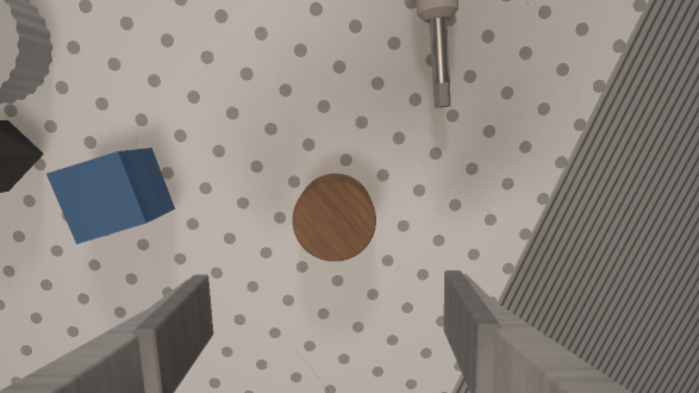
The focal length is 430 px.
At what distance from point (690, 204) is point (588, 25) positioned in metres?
1.221

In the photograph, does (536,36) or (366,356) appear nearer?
(536,36)

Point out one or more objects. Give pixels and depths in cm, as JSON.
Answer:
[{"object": "cube", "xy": [111, 193], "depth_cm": 16.6}, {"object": "screwdriver", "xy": [437, 13], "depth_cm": 17.1}, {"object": "cylinder", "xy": [334, 218], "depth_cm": 17.4}, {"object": "cap", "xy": [4, 45], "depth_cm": 16.7}]

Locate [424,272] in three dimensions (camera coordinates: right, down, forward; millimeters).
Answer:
(36, 37, 204)

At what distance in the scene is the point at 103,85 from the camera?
0.189m

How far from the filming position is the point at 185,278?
8.01 inches

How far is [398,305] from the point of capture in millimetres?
207

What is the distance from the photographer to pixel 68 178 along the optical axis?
0.165 m

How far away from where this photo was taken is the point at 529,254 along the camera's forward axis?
113.3cm

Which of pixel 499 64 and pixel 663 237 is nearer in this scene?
pixel 499 64

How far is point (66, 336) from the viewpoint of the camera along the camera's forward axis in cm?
20.7

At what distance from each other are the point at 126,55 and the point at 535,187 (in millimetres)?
193

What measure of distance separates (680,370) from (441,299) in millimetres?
1397

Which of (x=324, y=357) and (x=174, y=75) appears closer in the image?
(x=174, y=75)

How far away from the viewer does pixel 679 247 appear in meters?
1.135

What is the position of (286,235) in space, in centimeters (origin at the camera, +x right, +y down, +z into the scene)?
(-3.0, 1.8, 20.1)

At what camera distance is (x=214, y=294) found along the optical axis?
205mm

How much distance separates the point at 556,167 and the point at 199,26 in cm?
17.2
